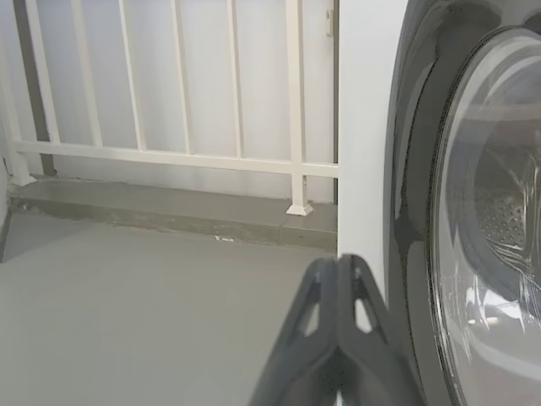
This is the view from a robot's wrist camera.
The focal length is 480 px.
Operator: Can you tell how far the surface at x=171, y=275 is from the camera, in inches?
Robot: That's 51.2 in.
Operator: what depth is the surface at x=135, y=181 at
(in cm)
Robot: The surface at x=135, y=181 sits about 172.5 cm away.
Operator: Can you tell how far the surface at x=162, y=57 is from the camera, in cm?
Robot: Roughly 143.0 cm from the viewpoint.
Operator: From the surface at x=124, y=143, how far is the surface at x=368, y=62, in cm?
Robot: I'd say 124.3 cm.
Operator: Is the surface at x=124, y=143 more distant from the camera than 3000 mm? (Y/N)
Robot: N.
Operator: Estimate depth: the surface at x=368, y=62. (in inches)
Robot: Depth: 18.5 in.
